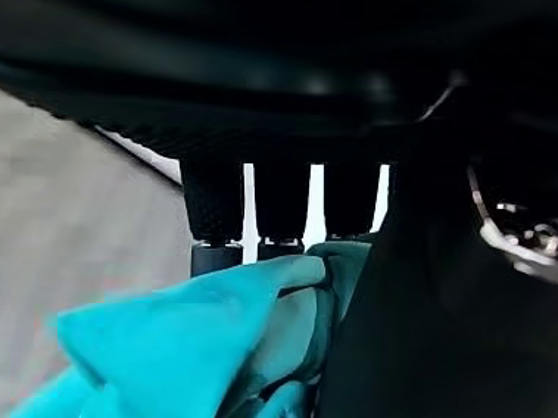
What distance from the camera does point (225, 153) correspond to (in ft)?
0.269

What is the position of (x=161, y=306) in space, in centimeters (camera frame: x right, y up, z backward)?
(-2.6, -2.2, -10.0)

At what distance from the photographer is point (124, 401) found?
9.3 cm

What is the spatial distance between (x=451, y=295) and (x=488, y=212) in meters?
0.013

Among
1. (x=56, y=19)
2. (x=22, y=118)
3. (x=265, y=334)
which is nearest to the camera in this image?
(x=56, y=19)

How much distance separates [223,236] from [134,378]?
0.158ft

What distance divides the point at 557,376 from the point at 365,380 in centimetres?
3.0

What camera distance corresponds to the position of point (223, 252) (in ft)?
0.428

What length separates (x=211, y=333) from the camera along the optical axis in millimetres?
97

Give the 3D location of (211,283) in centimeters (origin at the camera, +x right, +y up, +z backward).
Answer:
(-1.5, -1.7, -10.2)

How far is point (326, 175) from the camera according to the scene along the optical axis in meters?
0.116

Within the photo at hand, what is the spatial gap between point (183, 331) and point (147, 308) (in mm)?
10

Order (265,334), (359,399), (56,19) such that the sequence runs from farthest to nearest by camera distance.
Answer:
(265,334) > (359,399) > (56,19)

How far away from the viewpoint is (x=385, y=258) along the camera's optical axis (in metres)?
0.068

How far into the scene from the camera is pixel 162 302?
3.97 inches

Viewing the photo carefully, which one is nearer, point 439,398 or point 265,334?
point 439,398

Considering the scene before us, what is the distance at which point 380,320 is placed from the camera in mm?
69

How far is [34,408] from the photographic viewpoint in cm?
11.1

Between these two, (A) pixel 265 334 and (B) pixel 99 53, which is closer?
(B) pixel 99 53

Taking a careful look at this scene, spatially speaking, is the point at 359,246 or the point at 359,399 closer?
the point at 359,399

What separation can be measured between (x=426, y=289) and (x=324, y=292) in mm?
53

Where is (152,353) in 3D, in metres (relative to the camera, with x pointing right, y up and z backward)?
(-0.027, -0.031, -0.095)
